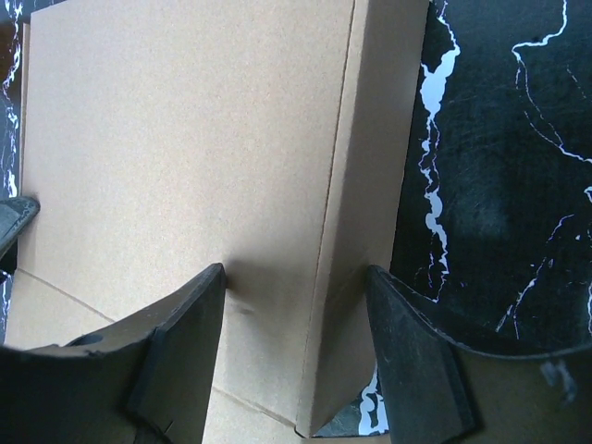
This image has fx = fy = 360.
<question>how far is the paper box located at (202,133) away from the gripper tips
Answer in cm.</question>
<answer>7.0cm.</answer>
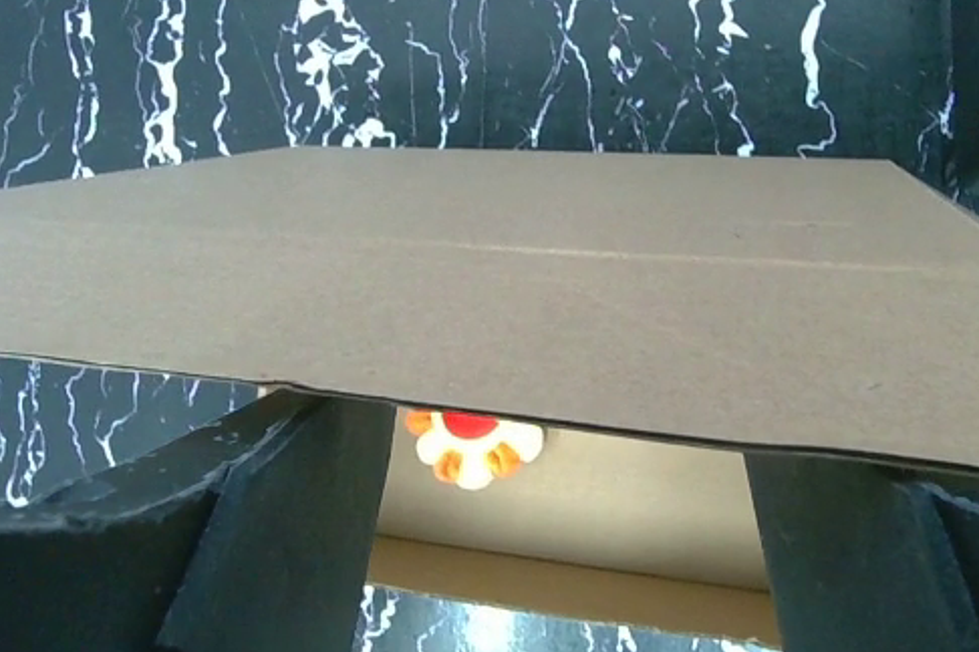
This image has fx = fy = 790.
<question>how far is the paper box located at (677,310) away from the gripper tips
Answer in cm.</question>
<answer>4.1cm.</answer>
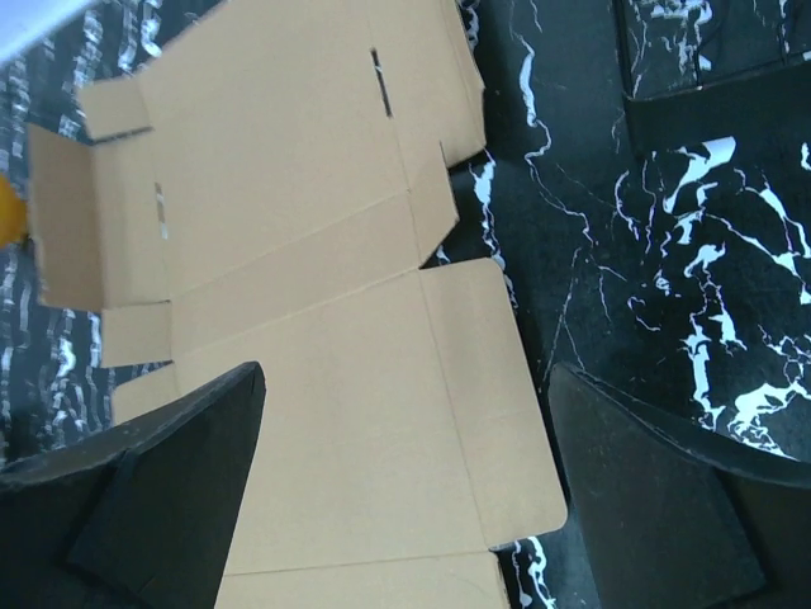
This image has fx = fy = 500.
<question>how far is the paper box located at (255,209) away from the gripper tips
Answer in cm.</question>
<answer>31.4cm.</answer>
